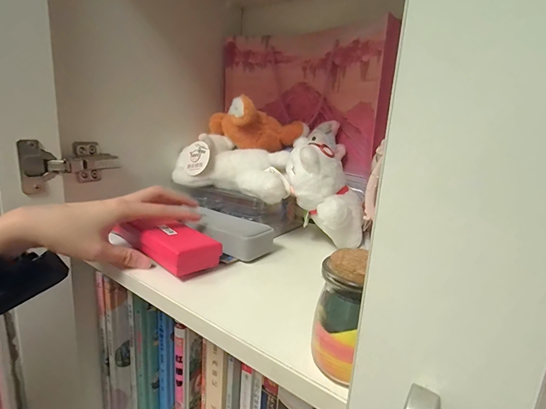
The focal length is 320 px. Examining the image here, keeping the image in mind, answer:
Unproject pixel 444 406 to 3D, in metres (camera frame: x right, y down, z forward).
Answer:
(0.074, 0.088, 0.139)

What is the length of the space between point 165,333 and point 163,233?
7.93 inches

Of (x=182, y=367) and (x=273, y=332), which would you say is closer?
(x=273, y=332)

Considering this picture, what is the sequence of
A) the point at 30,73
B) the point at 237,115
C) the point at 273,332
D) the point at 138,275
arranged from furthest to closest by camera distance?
the point at 30,73 → the point at 237,115 → the point at 138,275 → the point at 273,332

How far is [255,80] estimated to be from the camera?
0.554 meters

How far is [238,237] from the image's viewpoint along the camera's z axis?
1.200ft

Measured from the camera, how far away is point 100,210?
31.7 cm

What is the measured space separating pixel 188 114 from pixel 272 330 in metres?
0.525

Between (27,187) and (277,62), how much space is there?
395mm

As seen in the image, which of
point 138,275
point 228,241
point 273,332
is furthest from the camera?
point 228,241

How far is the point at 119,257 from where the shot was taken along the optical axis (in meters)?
0.324

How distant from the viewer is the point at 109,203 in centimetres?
32.5

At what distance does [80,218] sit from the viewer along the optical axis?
30.8 centimetres

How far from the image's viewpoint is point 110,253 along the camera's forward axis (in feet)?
1.037

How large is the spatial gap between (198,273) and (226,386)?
0.235 metres

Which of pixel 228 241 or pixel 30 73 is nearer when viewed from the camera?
pixel 228 241

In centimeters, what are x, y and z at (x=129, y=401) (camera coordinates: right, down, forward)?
(-22.3, 30.6, 49.6)

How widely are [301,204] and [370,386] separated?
27.0 centimetres

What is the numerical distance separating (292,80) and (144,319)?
430 millimetres

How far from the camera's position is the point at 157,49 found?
0.562 metres

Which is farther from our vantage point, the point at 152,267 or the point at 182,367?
the point at 182,367

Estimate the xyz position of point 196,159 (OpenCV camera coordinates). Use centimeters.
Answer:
(-10.9, -6.4, 45.8)

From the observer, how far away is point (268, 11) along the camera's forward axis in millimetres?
564
